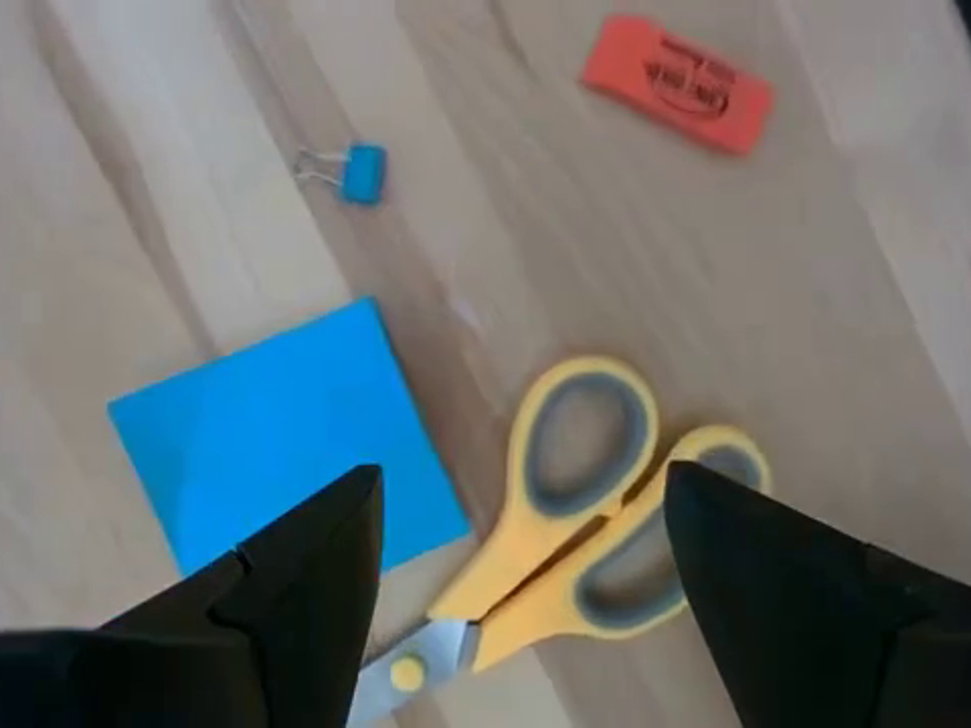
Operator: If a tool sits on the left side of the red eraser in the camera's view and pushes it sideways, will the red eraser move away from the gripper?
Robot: yes
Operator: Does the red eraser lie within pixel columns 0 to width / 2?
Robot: no
